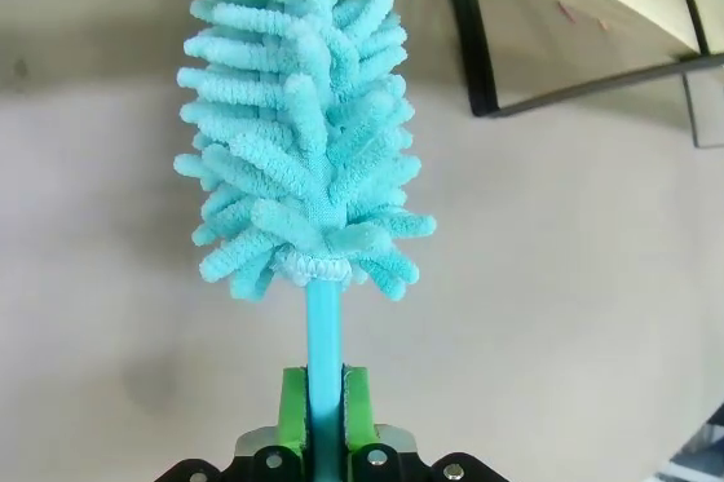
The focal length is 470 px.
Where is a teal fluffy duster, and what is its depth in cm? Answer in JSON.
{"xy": [300, 111], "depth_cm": 11.3}
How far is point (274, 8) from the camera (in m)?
0.121
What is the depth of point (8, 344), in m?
0.181
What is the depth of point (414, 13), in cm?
26.3
